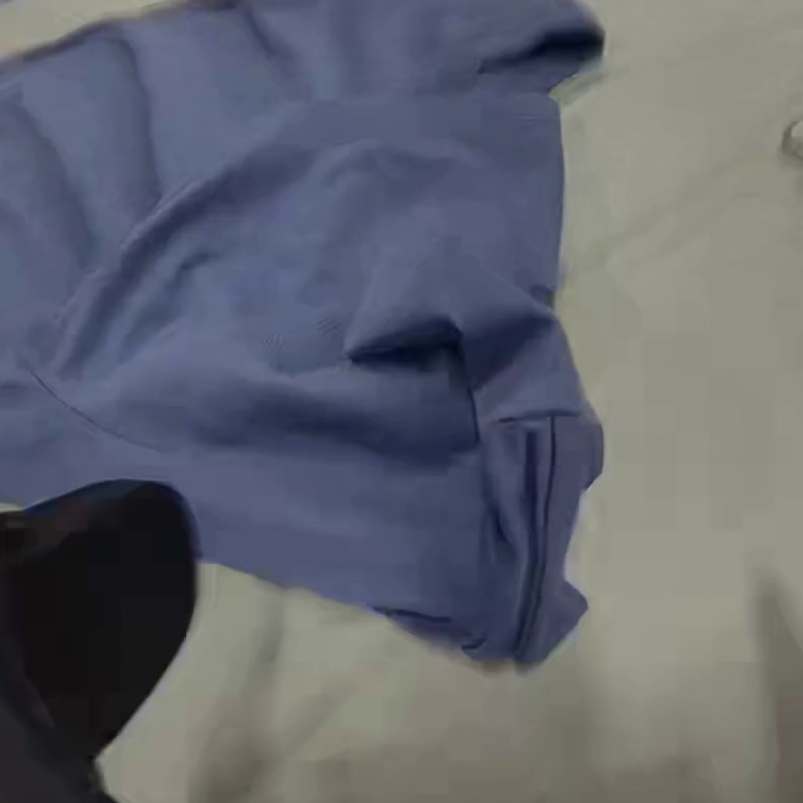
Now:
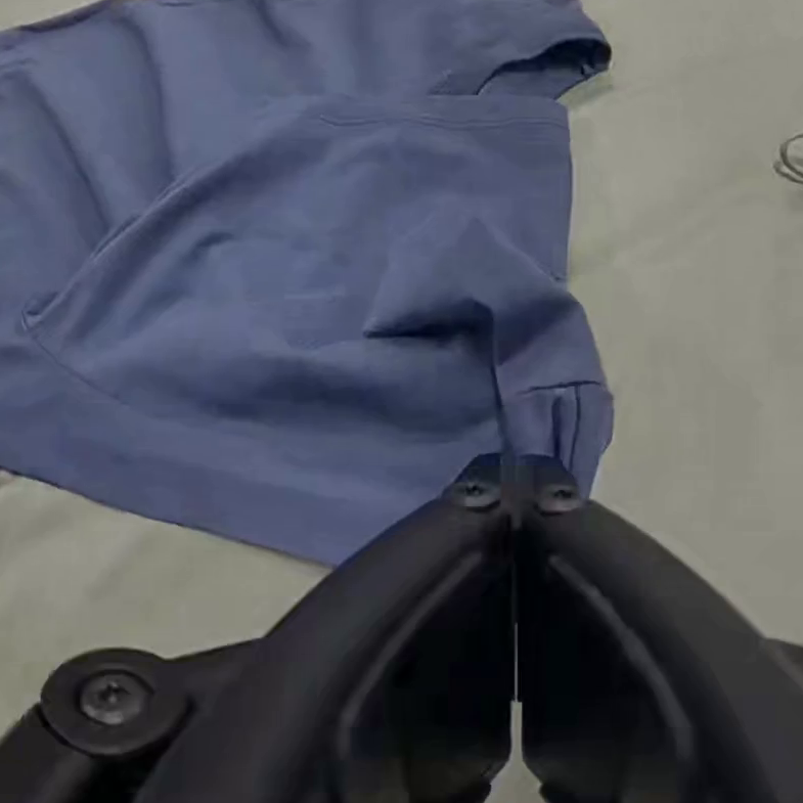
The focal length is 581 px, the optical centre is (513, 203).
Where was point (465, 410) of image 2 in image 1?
[452, 438]
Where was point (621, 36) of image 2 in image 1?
[615, 22]
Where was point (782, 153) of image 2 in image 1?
[787, 136]
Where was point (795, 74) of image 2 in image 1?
[799, 50]
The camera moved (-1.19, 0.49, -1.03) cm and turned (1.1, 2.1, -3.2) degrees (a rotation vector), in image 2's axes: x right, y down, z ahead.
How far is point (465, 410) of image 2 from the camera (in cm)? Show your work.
Same point in image 1: (452, 438)
Lens distortion: too large to triangulate
Depth by eye ≈ 14.2 cm
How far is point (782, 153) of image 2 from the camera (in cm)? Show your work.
Same point in image 1: (787, 136)
Lens distortion: too large to triangulate
Depth by eye ≈ 24.1 cm
